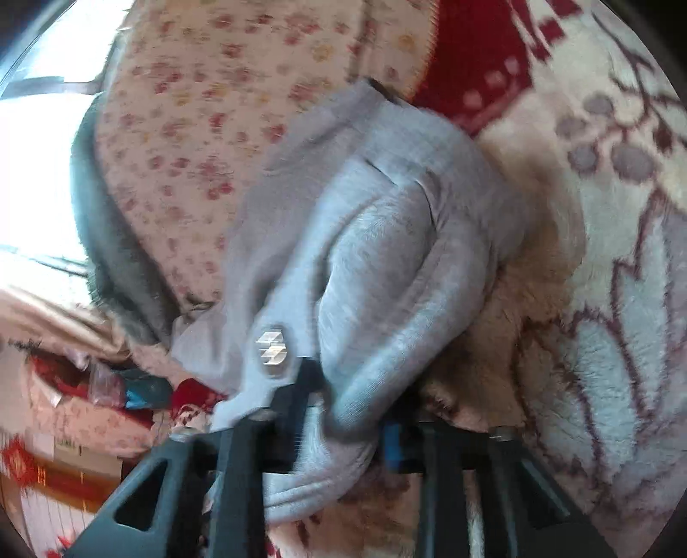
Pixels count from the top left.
Prompt: Tell me if the spot at pixel (143, 178) is farther away than the spot at pixel (420, 268).
[A] Yes
[B] No
Response: [A]

Prompt: In terms of distance to the camera, which is greater: the spot at pixel (238, 375) or the spot at pixel (545, 256)?
[A] the spot at pixel (545, 256)
[B] the spot at pixel (238, 375)
Response: [B]

Prompt: Tell me how far into the scene the spot at pixel (165, 425) sits, measured from the camera.
[A] 65 centimeters
[B] 123 centimeters
[C] 232 centimeters
[D] 437 centimeters
Response: [B]

Prompt: The spot at pixel (182, 421) vs the spot at pixel (383, 363): is the first one nearer the camera?
[A] No
[B] Yes
Response: [A]

Prompt: how far between the spot at pixel (165, 425) and the spot at pixel (545, 256)
[A] 73 centimeters
[B] 116 centimeters
[C] 291 centimeters
[D] 184 centimeters
Response: [D]

